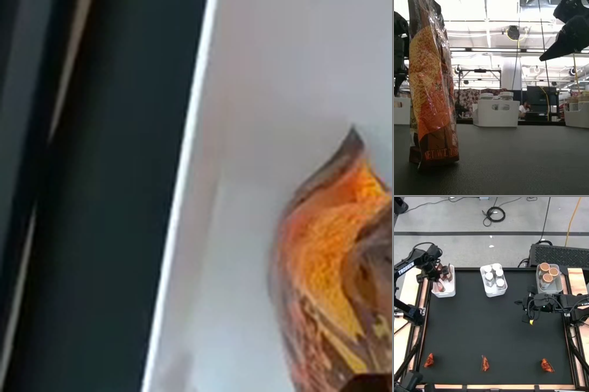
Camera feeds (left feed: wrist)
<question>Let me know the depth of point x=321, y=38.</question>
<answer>Point x=321, y=38 sits 178 mm from the camera.</answer>
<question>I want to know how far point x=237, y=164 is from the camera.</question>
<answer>From the lens, point x=237, y=164 is about 188 mm away.</answer>
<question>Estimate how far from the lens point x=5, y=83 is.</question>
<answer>The depth at point x=5, y=83 is 180 mm.</answer>
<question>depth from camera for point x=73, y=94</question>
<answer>The camera is separated from point x=73, y=94 by 189 mm.</answer>
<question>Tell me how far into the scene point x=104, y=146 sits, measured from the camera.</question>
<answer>Point x=104, y=146 lies at roughly 191 mm from the camera.</answer>
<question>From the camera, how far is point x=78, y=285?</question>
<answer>The camera is separated from point x=78, y=285 by 201 mm.</answer>
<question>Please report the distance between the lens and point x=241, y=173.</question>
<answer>Relative to the camera, point x=241, y=173 sits at a depth of 188 mm.</answer>
